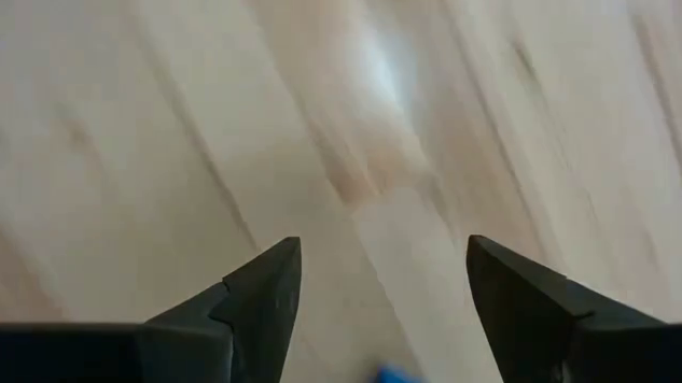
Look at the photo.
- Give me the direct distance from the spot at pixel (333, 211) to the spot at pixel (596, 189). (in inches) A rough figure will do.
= 5
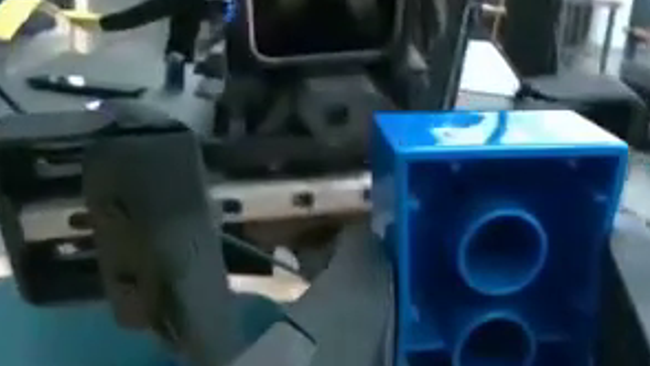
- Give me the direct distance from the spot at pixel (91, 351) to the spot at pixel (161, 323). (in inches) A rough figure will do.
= 14
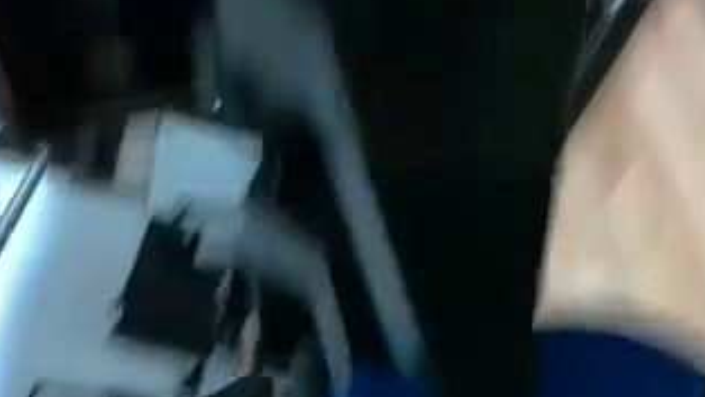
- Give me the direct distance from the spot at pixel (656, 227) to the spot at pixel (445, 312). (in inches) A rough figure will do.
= 16
